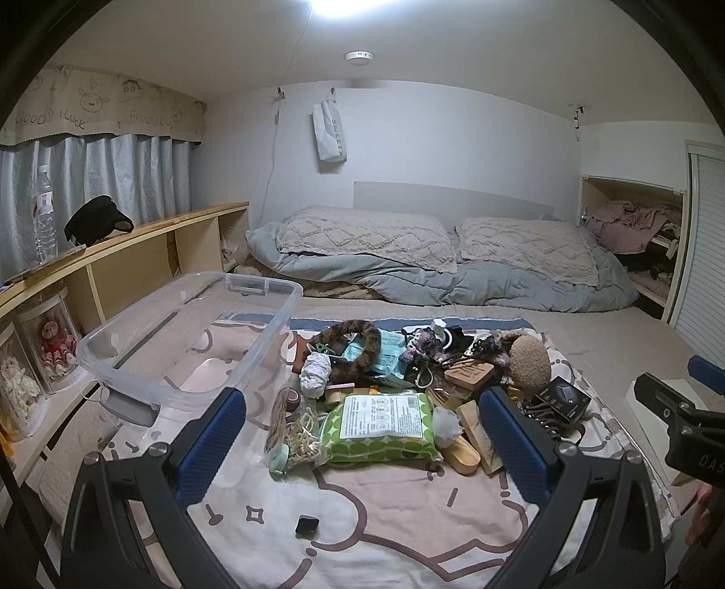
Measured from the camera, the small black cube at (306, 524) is 26.0 cm away.
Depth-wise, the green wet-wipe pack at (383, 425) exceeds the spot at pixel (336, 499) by 6.1 cm.
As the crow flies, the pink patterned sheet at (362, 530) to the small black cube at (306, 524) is 6.9 cm.
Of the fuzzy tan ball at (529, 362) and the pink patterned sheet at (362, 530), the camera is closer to the pink patterned sheet.
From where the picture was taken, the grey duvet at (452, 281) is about 95.5 cm away.
